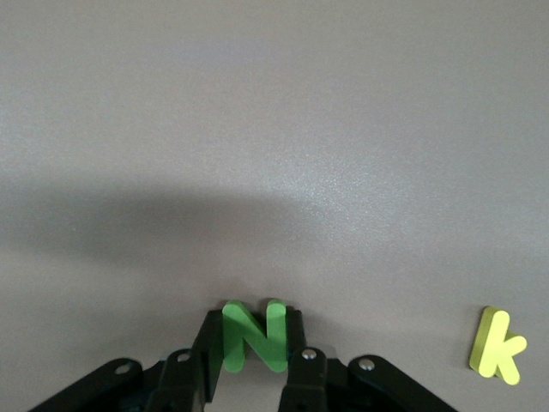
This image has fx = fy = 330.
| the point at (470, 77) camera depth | 16.6 cm |
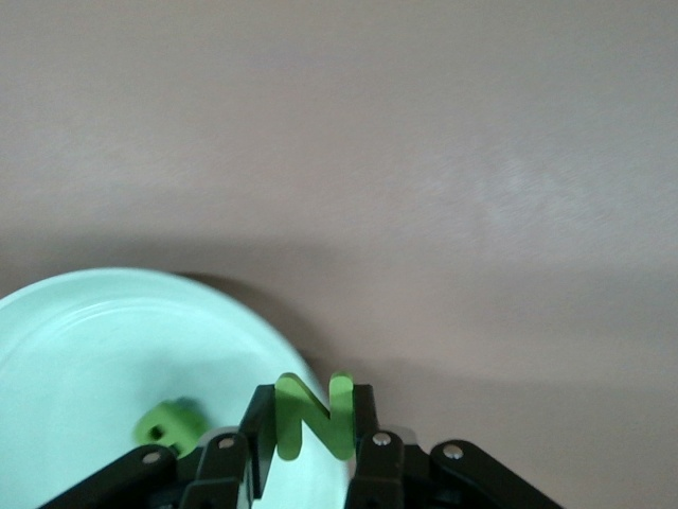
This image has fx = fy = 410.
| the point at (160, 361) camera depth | 20.5 cm |
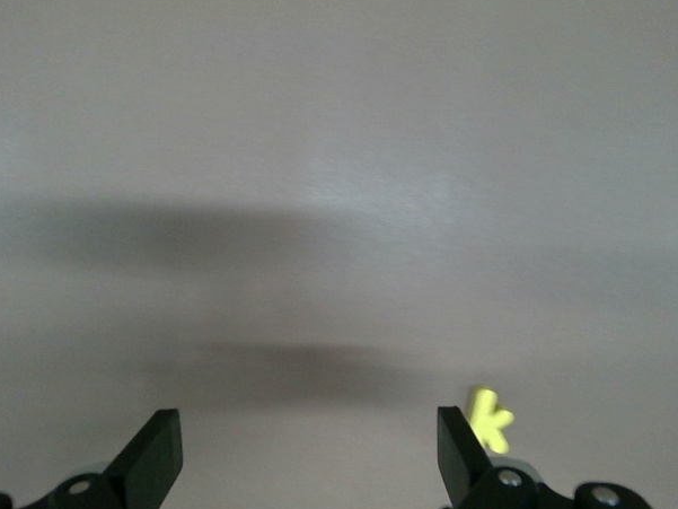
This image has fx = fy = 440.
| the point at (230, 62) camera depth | 21.4 cm |
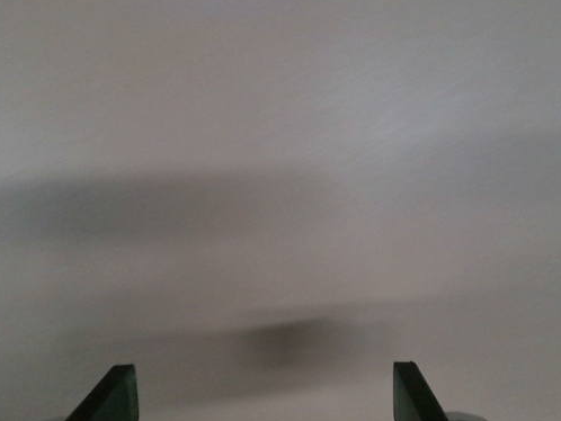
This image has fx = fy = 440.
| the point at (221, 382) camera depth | 21.4 cm |
